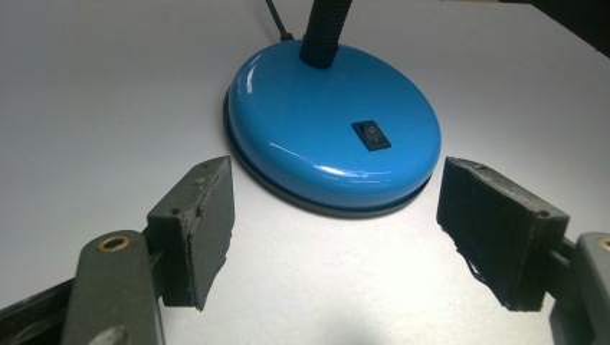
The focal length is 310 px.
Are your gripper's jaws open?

Yes, they are open.

Which is the far one, pixel (192,102) or pixel (566,276)?

Pixel (192,102)

how much farther is pixel (233,107) compared to pixel (176,203)

109 millimetres

Tell me the distance from the viewpoint to the small black rocker switch at (371,134).

177 millimetres

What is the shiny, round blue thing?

It looks like the base of a desk lamp.

Which is nearer in depth, pixel (436,23) or pixel (351,327)?

Pixel (351,327)

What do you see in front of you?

I see a glossy blue round base with a dark ribbed stem on a pale surface, with my dark gripper jaws open in front of it.

